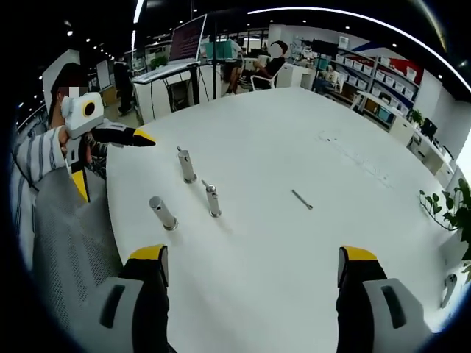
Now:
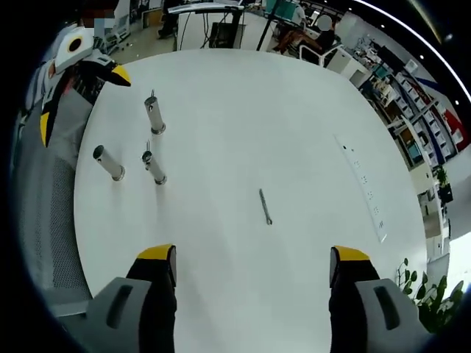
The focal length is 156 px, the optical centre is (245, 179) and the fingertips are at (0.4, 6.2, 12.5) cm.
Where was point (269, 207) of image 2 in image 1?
[305, 198]
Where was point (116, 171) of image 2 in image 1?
[171, 220]
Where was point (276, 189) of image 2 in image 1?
[301, 185]
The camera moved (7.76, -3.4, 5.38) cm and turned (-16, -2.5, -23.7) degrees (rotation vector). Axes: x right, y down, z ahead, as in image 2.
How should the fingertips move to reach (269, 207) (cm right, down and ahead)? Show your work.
In image 1: (305, 198)
Lens distortion: too large to triangulate
Depth by eye ≈ 21.4 cm
Right of the camera = (x - centre x) * depth / focal length = (269 - 245) * 21.4 / 156 = 3.3 cm
Down from the camera = (y - centre y) * depth / focal length = (207 - 179) * 21.4 / 156 = 3.8 cm
Offset = (right, down, depth) - fingertips = (3.3, 3.8, 21.4) - (0.4, 6.2, 12.5) = (2.9, -2.4, 8.9) cm
Would the fingertips close on that exact spot? no
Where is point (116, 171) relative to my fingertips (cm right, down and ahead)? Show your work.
In image 1: (171, 220)
Lens distortion: too large to triangulate
Depth by eye ≈ 17.0 cm
Right of the camera ≈ -18.8 cm
Down from the camera ≈ -1.2 cm
Offset = (right, down, depth) - fingertips = (-18.8, -1.2, 17.0) - (0.4, 6.2, 12.5) = (-19.2, -7.4, 4.5) cm
Would the fingertips close on that exact spot? no
